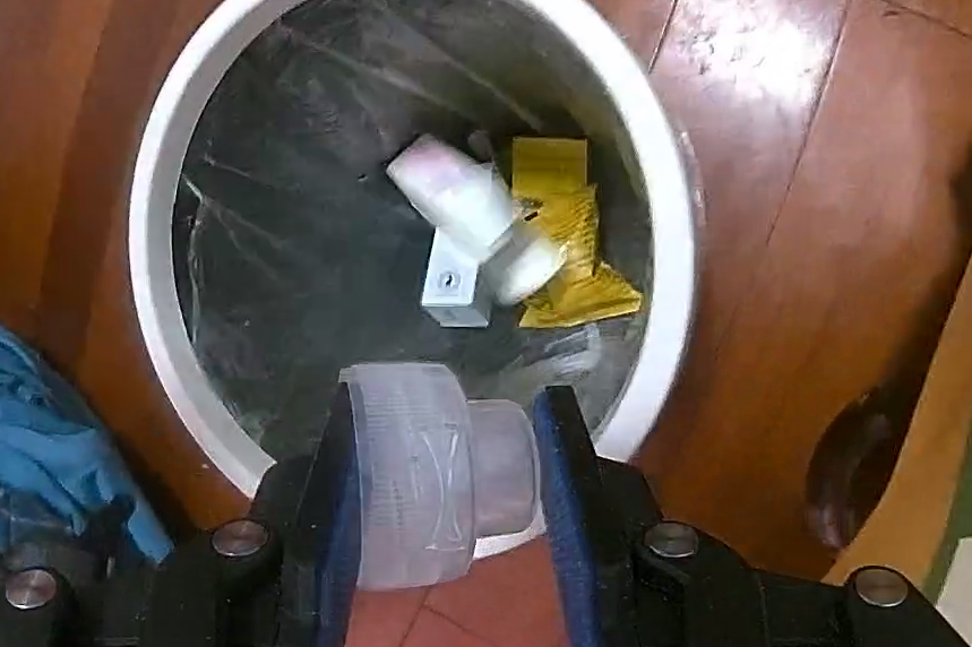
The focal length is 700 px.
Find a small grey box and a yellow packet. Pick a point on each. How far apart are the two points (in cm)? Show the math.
Small grey box: pixel (454, 292), depth ≈ 41.3 cm
Yellow packet: pixel (567, 241), depth ≈ 42.5 cm
Gap in the image plane ≈ 7.5 cm
Depth gap = 42.5 - 41.3 = 1.2 cm
Straight-line distance = √(gap in the image plane² + depth gap²) = √(7.5² + 1.2²) = 7.6 cm
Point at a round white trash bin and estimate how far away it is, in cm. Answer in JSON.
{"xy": [188, 94], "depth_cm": 28.3}
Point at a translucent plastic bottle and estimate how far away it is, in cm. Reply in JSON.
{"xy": [426, 467], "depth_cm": 12.2}
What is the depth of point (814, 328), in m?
0.42
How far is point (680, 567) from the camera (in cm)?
7.3
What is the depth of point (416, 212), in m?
0.44
